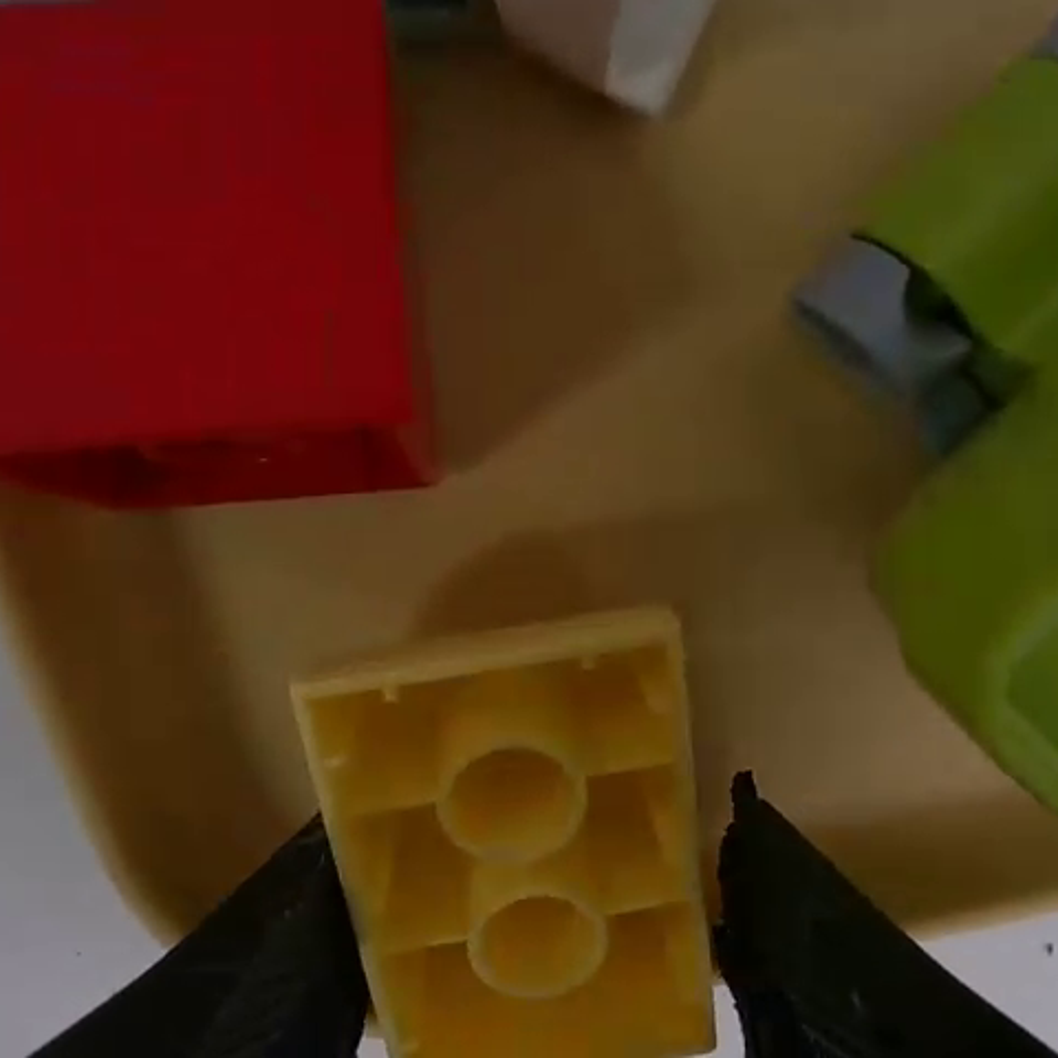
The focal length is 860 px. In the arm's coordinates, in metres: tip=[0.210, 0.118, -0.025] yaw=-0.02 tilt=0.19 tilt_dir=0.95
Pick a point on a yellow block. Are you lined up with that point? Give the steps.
Yellow block: at (389, 882)
Spot straight below the gripper: (541, 849)
Offset right in the picture: about -0.016 m
Offset up in the picture: about 0.007 m (measured in the arm's xy plane; from this camera angle, the point appears below the landing spot)
Picture right, in the arm's axes = (cos(yaw), sin(yaw)) = (cos(-0.02), sin(-0.02)) = (1.000, -0.020)
Picture up, in the arm's axes = (-sin(yaw), cos(yaw)) = (0.020, 1.000)
Move = offset right * picture right + offset up * picture up = -0.016 * (1.000, -0.020) + 0.007 * (0.020, 1.000) = (-0.016, 0.007) m
Goal = tip + move = (0.210, 0.118) + (-0.016, 0.007) = (0.194, 0.125) m
Length of the move = sqrt((-0.016)^2 + 0.007^2) = 0.017 m
Lined up (within 0.02 m)? 0.017 < 0.02, so yes
